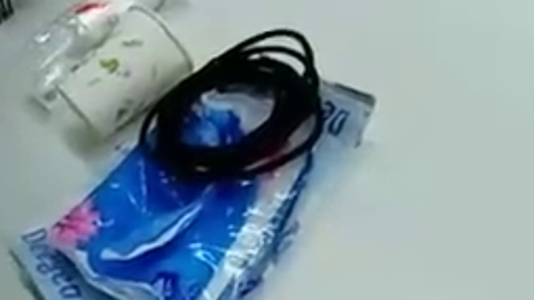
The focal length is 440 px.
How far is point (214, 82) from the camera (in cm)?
28.3
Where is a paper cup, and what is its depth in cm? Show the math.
Position in the image: (141, 59)
Edge pixels: (82, 118), (169, 30)
Apparent size = sqrt((169 - 82)**2 + (118 - 30)**2) = 124 px
Physical size ~ 8.3 cm
Depth = focal length * physical size / apparent size = 440 * 8.3 / 124 = 29.5 cm
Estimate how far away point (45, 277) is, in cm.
22.0
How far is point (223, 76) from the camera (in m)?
0.284
